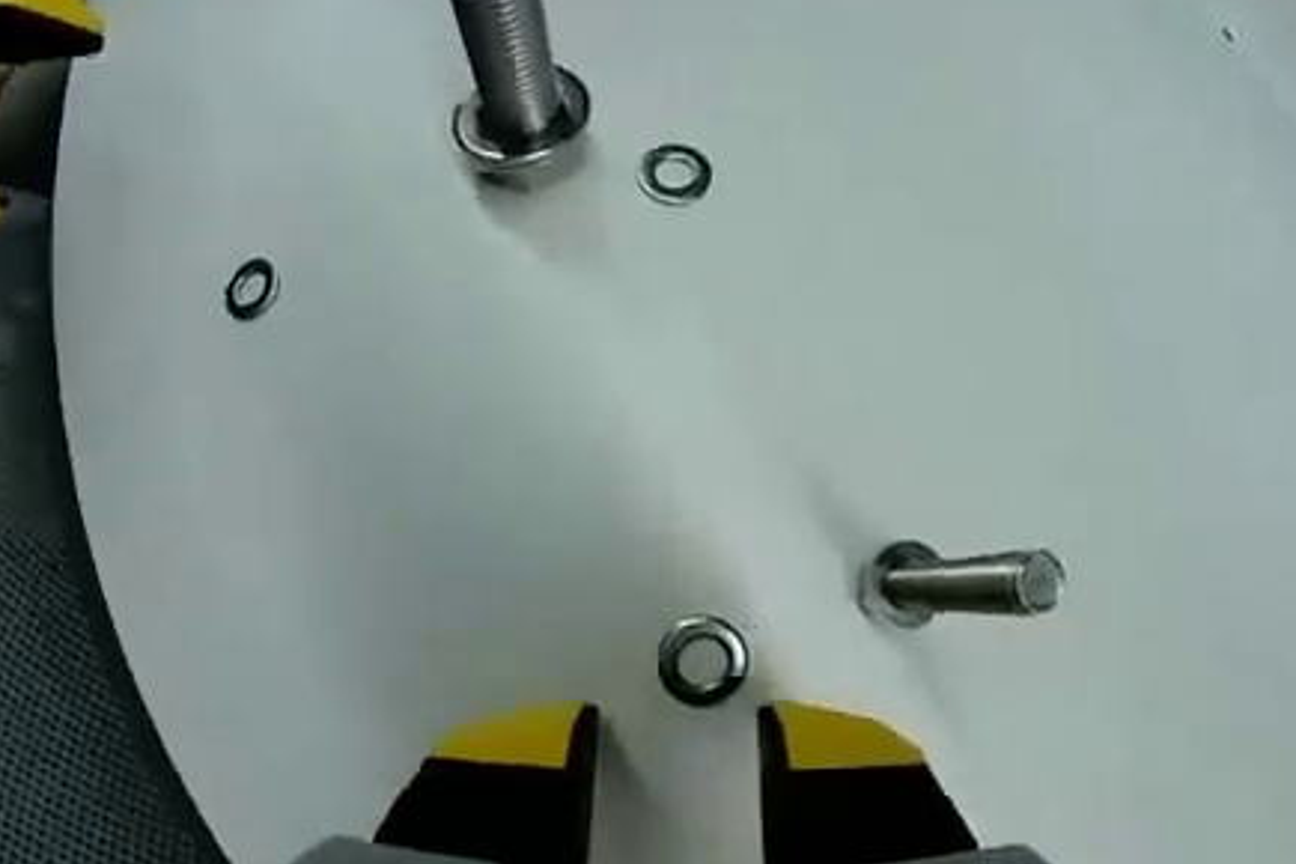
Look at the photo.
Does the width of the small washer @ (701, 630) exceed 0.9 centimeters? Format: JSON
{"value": true}
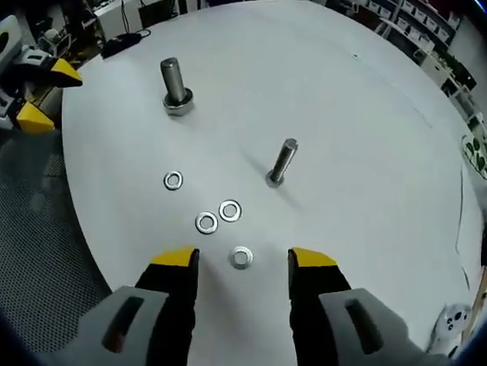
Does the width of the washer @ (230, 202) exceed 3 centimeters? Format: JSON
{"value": false}
